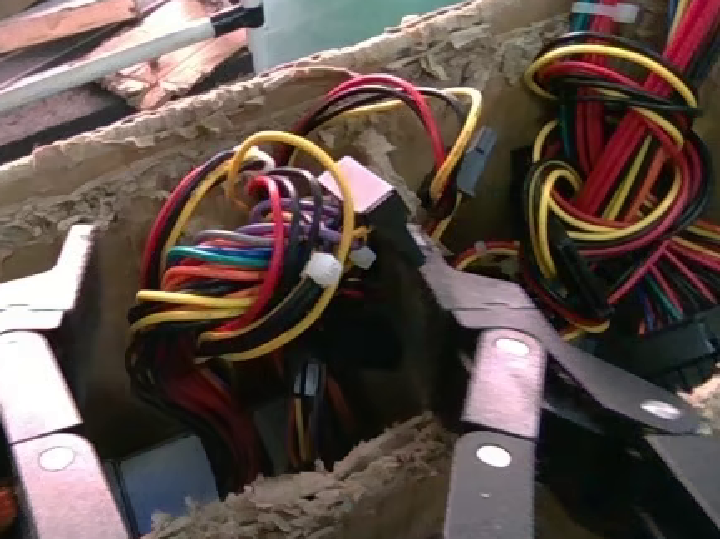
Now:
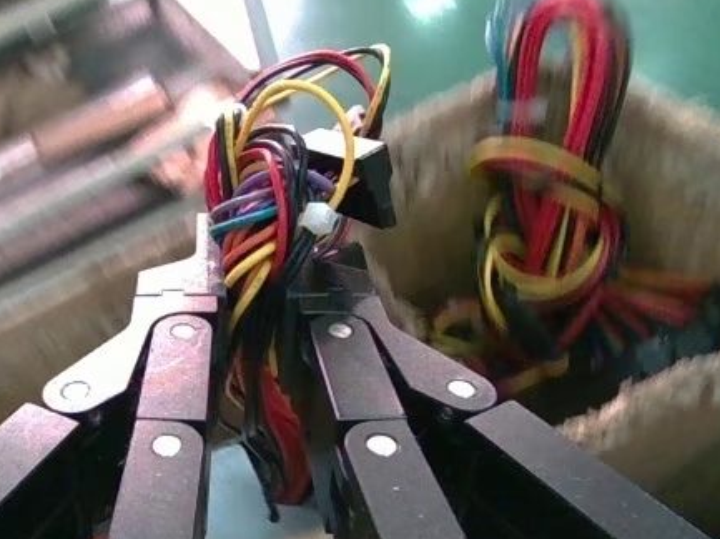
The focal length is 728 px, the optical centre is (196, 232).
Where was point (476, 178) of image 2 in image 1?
[535, 92]
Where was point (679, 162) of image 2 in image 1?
out of view
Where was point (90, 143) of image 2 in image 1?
[45, 45]
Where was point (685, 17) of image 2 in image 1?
out of view
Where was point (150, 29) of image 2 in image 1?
out of view
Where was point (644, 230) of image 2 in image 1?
out of view
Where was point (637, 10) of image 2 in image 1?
out of view
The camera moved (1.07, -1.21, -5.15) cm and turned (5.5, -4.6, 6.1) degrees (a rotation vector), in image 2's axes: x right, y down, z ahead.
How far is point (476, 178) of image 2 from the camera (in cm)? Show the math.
In image 1: (535, 92)
Lens distortion: small
Without the rotation = (535, 92) rotated by (-5.5, 4.6, -6.1) degrees = (589, 120)
Shift in x = 589 − 476 = 113 px
Pixels from centre = 589 − 196 = 393 px
Depth = (focal length × move right − pixels from centre × move ahead) ÷ shift = (728 × 1.07 − 393 × (-5.15)) ÷ 113 = (778.96 − (-2023.95)) ÷ 113 = 2802.91 ÷ 113 = 24.8 cm
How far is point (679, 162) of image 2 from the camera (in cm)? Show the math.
In image 1: out of view, so can't triangulate
Depth by eye ≈ 21.0 cm
